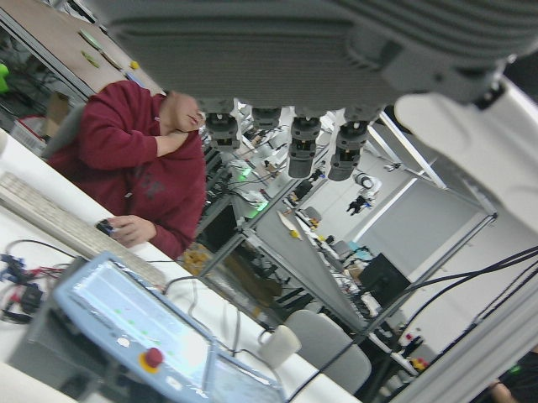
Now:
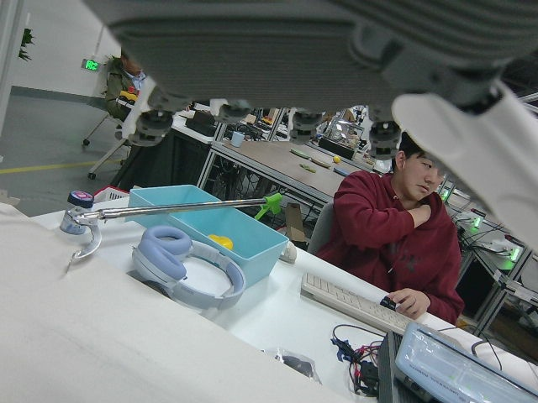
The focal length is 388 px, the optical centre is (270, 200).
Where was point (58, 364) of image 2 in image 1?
out of view
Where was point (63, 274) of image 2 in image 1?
out of view
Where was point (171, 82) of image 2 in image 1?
on the gripper
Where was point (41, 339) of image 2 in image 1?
out of view
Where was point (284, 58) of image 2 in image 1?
on the gripper
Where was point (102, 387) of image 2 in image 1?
out of view
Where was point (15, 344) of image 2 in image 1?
out of view
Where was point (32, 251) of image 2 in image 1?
out of view
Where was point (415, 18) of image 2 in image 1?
on the gripper
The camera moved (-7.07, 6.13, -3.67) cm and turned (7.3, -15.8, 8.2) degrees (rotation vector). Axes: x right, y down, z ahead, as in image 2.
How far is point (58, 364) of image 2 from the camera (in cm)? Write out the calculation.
Match in image 1: out of view, so can't triangulate
Depth ~ 36.6 cm
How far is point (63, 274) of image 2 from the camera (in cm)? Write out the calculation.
Match in image 1: out of view, so can't triangulate
Depth ~ 49.4 cm
